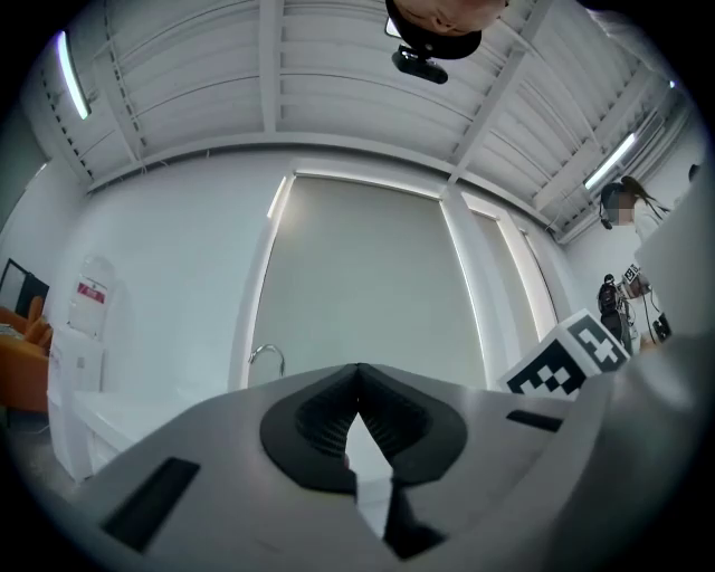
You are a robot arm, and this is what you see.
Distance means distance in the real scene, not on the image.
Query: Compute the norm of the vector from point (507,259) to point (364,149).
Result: Around 1.91m.
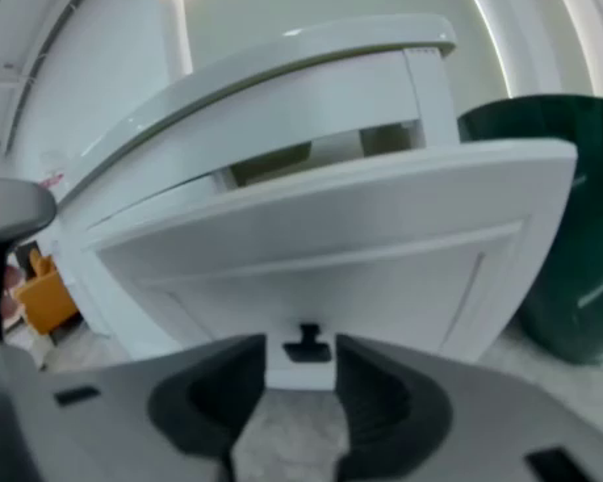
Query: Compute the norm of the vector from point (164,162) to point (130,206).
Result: Around 0.14m.
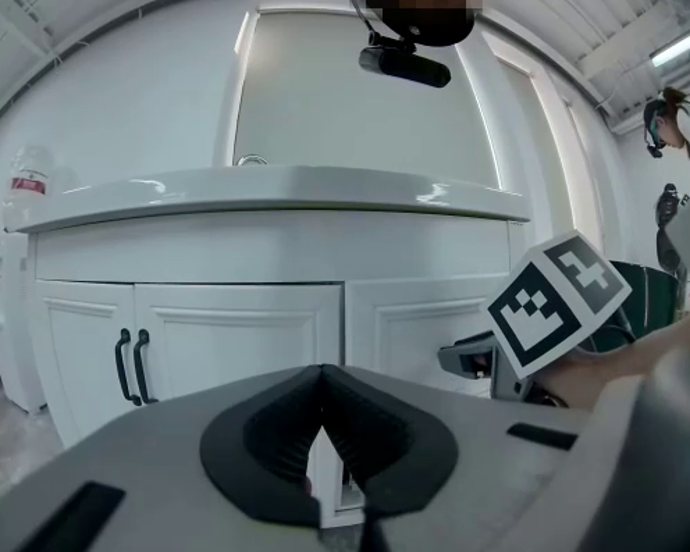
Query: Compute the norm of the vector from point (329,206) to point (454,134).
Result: Around 1.25m.
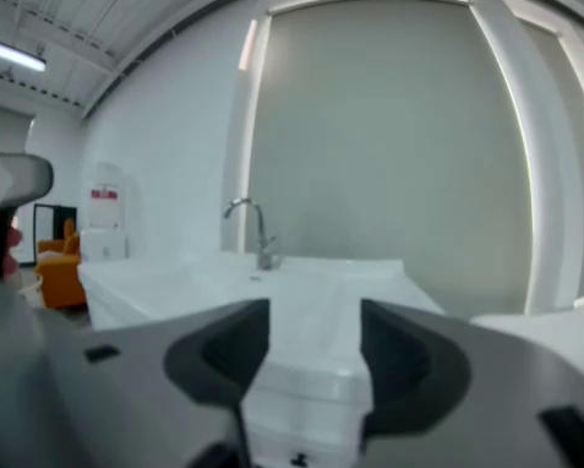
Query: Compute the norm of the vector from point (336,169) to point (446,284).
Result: Around 0.75m.
